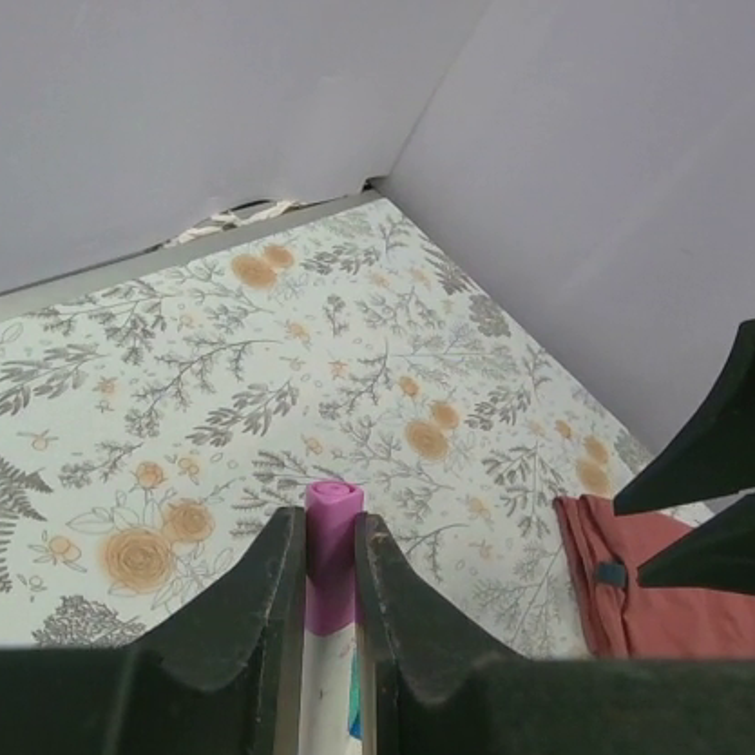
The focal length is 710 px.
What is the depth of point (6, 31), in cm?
35.5
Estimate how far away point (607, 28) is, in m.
0.64
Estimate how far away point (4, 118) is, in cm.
39.4
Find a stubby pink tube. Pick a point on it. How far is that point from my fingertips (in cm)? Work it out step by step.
Where the fingertips would meet: at (328, 527), depth ≈ 14.9 cm
Stubby pink tube: at (332, 502), depth ≈ 14.4 cm
Forward = object depth - fingertip depth = 14.4 - 14.9 = -0.5 cm
Right of the fingertips ≈ 0.1 cm
Down from the fingertips ≈ -0.6 cm
Straight-line distance = √(forward² + right² + down²) = √((-0.5)² + 0.1² + (-0.6)²) = 0.8 cm
